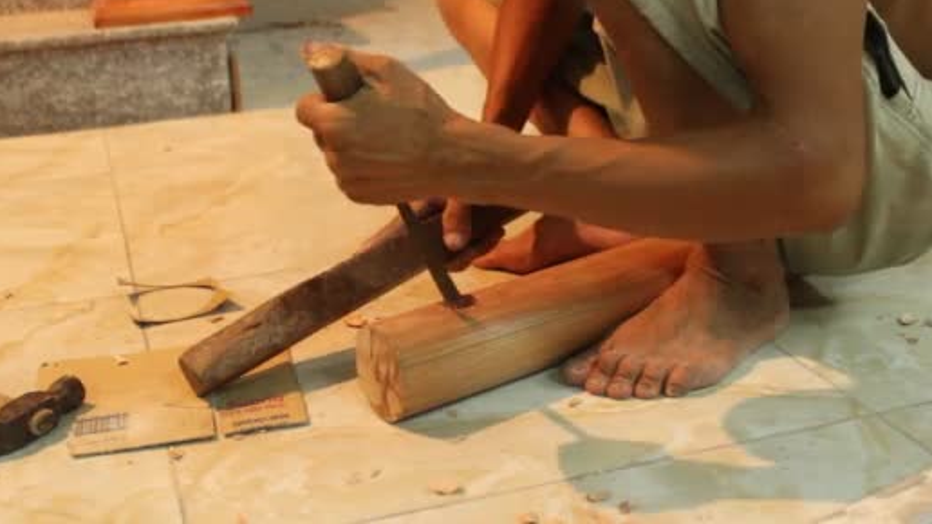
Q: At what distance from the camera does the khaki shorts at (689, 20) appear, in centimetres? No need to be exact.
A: 120 centimetres.
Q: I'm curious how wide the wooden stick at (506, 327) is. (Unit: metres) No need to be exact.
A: 0.06 metres.
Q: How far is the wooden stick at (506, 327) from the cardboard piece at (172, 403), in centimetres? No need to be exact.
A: 23 centimetres.
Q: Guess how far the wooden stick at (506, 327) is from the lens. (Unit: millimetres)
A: 1291 millimetres.
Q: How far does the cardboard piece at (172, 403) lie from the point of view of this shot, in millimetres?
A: 1284 millimetres.
